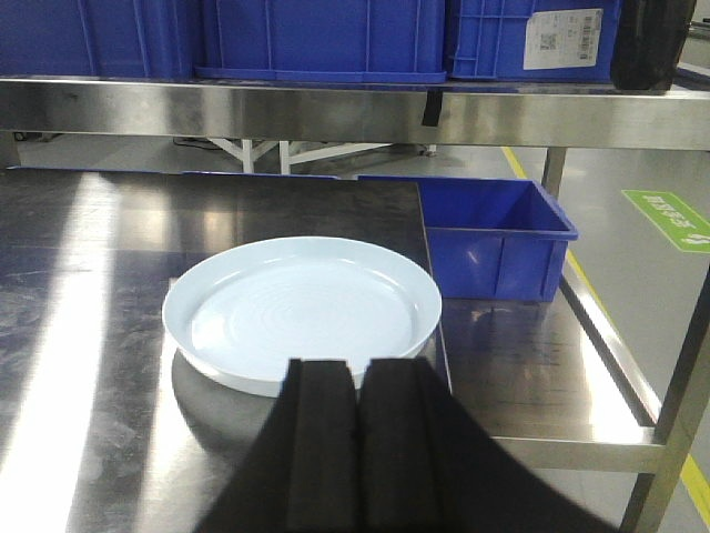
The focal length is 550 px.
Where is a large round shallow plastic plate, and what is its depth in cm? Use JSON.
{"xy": [264, 304], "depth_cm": 39.3}
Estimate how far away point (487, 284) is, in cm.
115.5
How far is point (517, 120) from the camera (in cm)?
60.6
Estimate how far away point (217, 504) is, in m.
0.076
